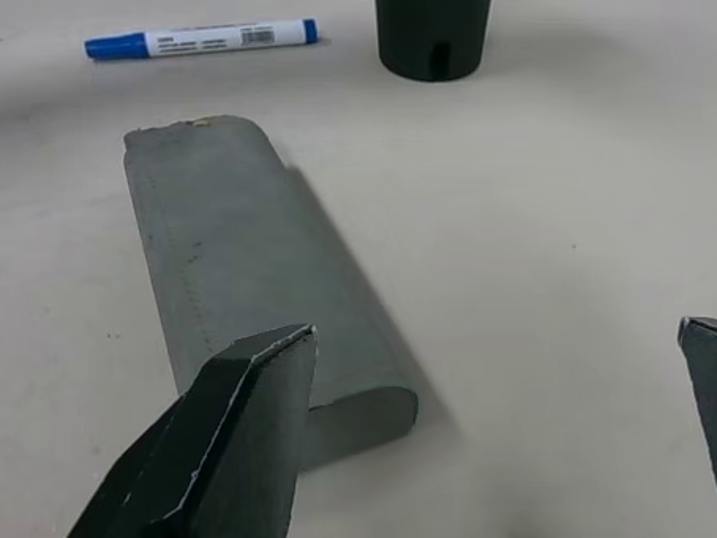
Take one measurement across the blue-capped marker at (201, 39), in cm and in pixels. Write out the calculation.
True span ≈ 12.7 cm
Edges: (85, 49), (317, 30)
Span in the image = √((317 − 85)² + (49 − 30)²) = 233 px
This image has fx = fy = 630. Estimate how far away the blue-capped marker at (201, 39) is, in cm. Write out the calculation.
Depth = focal length × true span ÷ span in the image = 630 × 12.7 ÷ 233 = 34.3 cm
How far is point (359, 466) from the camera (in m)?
0.172
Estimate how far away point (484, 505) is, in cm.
16.6
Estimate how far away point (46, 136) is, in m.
0.287
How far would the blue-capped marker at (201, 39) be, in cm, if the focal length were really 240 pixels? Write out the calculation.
Depth = focal length × true span ÷ span in the image = 240 × 12.7 ÷ 233 = 13.1 cm
